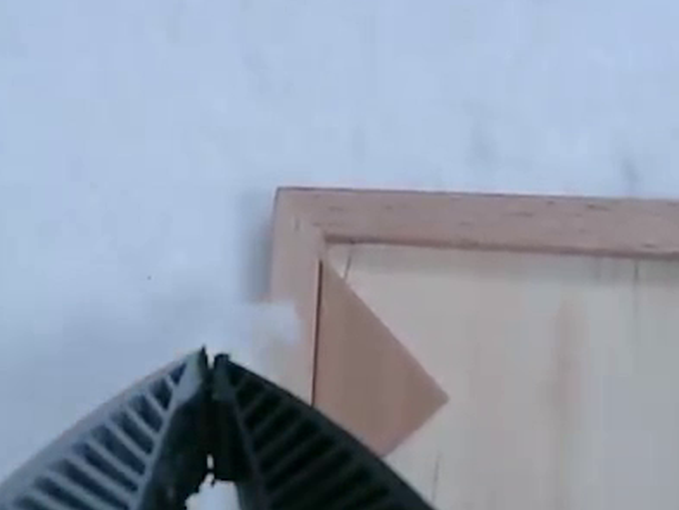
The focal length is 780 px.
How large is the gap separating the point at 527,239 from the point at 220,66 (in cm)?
7.6

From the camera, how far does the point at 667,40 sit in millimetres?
166

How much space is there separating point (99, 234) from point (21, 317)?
2.5cm

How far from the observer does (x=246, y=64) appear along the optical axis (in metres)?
0.17

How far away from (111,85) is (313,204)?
5.5 centimetres

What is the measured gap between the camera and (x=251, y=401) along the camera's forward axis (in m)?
0.12

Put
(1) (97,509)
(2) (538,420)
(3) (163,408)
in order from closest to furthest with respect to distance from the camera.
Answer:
(1) (97,509), (3) (163,408), (2) (538,420)

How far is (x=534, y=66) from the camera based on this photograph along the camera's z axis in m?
0.17

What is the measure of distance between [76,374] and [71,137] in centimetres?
5.4

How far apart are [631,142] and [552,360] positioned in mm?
47

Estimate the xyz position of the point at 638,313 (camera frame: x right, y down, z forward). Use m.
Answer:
(0.057, 0.011, 0.157)

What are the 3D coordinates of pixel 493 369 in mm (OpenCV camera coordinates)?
(30, 22, 158)

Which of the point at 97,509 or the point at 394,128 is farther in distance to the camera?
the point at 394,128

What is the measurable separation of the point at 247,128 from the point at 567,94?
0.07 m

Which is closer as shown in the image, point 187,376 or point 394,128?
point 187,376

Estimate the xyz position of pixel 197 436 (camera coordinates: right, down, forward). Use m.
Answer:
(-0.022, 0.028, 0.118)

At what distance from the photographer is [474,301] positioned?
0.16m

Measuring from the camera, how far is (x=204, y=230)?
167 millimetres

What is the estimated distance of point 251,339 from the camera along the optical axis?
0.16 meters

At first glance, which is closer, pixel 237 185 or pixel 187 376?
pixel 187 376

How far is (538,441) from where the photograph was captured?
0.15m

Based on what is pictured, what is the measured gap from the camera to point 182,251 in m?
0.17

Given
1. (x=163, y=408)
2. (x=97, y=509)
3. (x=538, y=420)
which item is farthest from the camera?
(x=538, y=420)
